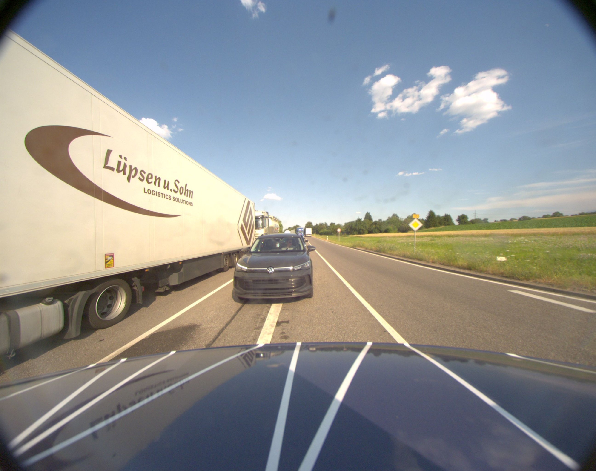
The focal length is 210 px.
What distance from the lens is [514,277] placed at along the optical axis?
20.5ft

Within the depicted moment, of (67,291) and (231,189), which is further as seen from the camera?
(231,189)

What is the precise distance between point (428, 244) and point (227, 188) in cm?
1863

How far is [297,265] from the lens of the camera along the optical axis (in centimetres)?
466

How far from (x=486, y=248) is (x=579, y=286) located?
10664 millimetres

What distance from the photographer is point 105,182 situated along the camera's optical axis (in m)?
3.59

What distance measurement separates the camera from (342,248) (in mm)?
23423

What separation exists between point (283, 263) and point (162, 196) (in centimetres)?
334

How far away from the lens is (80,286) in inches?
126

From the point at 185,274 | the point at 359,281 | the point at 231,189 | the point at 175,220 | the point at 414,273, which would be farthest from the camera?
the point at 231,189

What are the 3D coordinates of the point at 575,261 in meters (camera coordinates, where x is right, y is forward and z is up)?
(10.26, 7.78, -0.87)

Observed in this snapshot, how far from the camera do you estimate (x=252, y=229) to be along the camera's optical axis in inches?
555

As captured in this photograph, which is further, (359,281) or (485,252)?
(485,252)

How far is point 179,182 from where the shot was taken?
18.8 feet

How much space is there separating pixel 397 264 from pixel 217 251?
8.95 metres

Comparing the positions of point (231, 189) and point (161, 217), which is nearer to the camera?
point (161, 217)

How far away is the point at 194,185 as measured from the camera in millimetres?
6576

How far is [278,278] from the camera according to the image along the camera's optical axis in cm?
430

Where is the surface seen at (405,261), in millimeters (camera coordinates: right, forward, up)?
(5848, 11503, -1277)

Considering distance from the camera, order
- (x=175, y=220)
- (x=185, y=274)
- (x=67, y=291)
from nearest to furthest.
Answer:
(x=67, y=291), (x=175, y=220), (x=185, y=274)

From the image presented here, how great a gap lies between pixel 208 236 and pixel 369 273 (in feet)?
21.0

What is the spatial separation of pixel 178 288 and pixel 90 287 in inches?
97.9

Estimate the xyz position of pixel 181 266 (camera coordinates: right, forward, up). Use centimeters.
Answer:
(-324, 577, -78)
